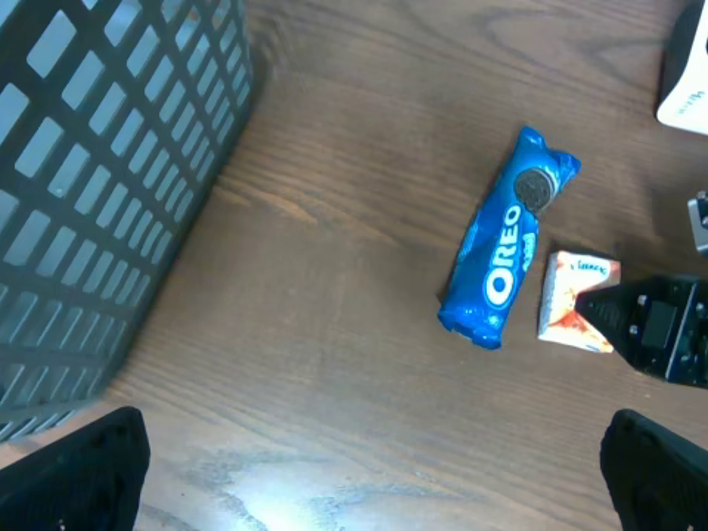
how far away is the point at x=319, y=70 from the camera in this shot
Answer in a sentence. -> The z-distance from the camera to the point at x=319, y=70 is 469 millimetres.
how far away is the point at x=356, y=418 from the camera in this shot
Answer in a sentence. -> The z-distance from the camera to the point at x=356, y=418 is 380 millimetres.
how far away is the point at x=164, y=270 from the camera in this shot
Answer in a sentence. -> The z-distance from the camera to the point at x=164, y=270 is 398 millimetres.
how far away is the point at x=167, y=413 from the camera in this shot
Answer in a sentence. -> The z-distance from the camera to the point at x=167, y=413 is 386 millimetres.
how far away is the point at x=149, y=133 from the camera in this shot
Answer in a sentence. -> The z-distance from the camera to the point at x=149, y=133 is 289 millimetres.
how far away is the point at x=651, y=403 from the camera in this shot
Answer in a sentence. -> The z-distance from the camera to the point at x=651, y=403 is 373 millimetres.
